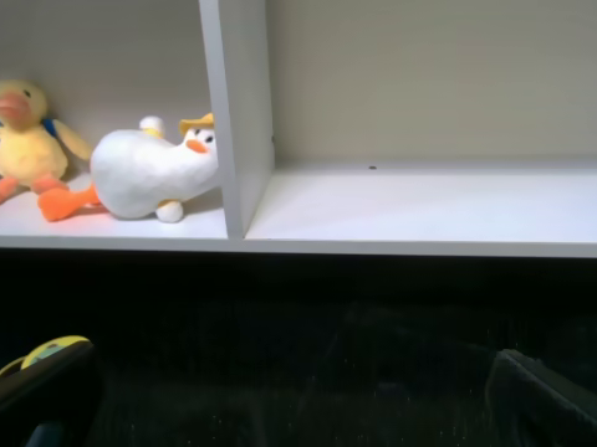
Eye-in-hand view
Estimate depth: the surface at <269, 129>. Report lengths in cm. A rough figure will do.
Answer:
It's 44 cm away.
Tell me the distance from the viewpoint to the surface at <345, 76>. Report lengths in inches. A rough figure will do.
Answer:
Looks like 17 in.
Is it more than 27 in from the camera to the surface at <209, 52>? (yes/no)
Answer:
No.
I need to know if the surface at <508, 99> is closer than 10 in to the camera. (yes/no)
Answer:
No.
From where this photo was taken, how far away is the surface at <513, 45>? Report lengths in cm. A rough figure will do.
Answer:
The surface at <513, 45> sits about 41 cm away.
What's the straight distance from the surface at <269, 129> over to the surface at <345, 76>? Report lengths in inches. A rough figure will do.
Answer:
Looks like 4 in.
